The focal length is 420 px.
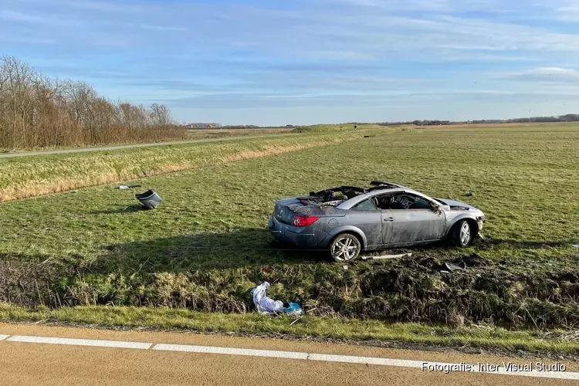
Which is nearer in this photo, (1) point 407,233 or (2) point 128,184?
(1) point 407,233

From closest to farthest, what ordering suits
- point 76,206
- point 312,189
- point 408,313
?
1. point 408,313
2. point 76,206
3. point 312,189

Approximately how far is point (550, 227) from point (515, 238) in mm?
1820

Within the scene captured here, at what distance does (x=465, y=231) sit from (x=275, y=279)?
4.48 m

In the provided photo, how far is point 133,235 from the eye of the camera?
33.8ft

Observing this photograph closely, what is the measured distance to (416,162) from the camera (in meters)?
31.0

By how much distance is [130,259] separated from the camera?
28.2ft

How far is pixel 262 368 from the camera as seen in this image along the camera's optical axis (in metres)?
4.44

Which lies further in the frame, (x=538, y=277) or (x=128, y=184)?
(x=128, y=184)

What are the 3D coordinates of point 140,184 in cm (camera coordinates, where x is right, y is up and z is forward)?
(-731, 44, 2066)

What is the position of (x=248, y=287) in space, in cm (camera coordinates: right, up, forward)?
(-72, -166, 736)

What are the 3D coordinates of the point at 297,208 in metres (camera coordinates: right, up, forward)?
(0.16, -0.29, 8.14)

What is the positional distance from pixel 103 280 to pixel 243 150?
103 ft

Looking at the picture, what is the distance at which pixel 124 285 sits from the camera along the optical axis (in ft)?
24.7

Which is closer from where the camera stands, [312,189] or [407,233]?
[407,233]

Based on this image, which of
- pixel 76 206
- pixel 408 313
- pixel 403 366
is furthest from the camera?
pixel 76 206

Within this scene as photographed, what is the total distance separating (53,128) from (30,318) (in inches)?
1513

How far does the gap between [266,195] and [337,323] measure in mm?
10701

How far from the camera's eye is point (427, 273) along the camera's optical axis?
761cm

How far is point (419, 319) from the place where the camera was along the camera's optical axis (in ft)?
21.3

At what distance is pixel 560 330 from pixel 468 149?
40.3 metres

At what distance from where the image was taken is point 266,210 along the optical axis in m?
13.4

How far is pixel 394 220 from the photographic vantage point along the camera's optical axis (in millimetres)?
8438
